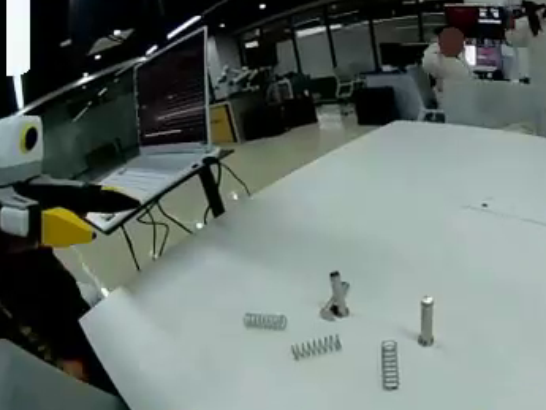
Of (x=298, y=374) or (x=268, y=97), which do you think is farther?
(x=268, y=97)

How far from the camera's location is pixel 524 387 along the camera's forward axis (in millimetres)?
202

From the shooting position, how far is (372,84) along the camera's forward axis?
4.581 meters

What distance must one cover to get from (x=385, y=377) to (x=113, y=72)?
6.521 metres

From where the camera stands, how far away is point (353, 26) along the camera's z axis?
17.163ft

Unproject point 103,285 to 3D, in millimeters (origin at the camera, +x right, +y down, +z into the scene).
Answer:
(-1387, 567, 2410)

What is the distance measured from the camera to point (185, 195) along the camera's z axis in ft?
12.134

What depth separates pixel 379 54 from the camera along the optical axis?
17.174 ft

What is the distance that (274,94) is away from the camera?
17.694ft

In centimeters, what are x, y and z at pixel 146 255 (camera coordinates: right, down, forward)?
(-106.5, 37.4, 264.3)

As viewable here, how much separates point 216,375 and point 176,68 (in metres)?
0.581

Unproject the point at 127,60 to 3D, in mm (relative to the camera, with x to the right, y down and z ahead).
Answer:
(-2731, -2756, 5403)

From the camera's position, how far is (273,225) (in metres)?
0.622

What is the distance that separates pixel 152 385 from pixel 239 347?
0.118 meters

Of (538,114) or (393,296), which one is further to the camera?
(538,114)

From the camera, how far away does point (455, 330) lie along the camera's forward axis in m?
0.291

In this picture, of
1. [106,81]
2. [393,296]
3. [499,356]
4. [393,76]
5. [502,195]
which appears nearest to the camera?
[499,356]

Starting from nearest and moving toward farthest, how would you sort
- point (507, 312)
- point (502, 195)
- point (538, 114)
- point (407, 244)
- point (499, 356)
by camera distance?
point (499, 356)
point (507, 312)
point (407, 244)
point (502, 195)
point (538, 114)

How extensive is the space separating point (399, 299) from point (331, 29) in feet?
19.810

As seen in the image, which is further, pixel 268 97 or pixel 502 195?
pixel 268 97

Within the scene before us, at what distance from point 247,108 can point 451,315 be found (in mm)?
5236

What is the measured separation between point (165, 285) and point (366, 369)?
1.203 ft

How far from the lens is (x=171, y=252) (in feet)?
2.102
